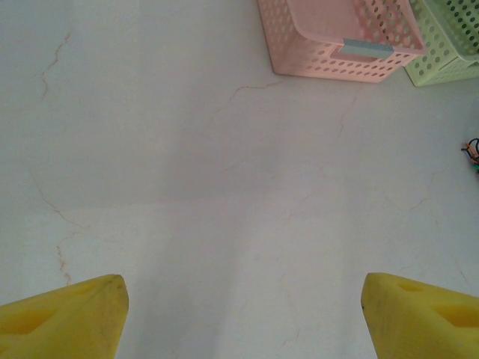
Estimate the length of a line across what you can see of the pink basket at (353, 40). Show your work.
Real size ≈ 21.8 cm
Edges: (266, 41), (422, 41)
Size in the image = 422 - 266 = 156 px
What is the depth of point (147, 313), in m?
0.27
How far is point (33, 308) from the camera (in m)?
0.07
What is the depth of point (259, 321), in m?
0.29
